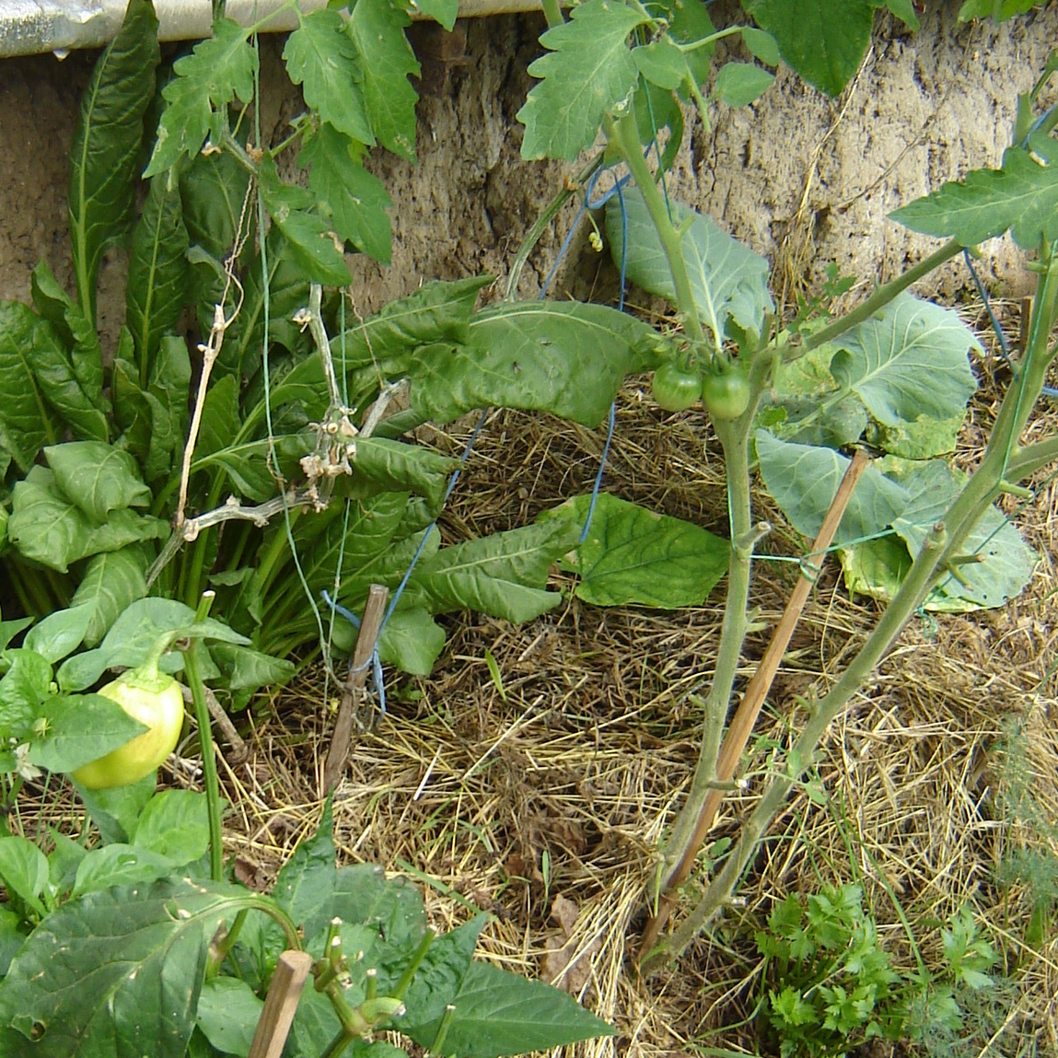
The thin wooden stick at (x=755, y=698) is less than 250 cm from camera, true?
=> Yep.
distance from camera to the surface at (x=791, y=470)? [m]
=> Approx. 1.219 m.
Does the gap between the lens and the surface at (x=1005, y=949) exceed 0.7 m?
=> Yep.
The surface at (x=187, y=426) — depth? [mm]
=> Approx. 1165 mm.
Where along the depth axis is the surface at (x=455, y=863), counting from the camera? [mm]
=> Approx. 1158 mm.
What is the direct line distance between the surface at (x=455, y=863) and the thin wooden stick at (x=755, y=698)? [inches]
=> Approx. 9.1 in.
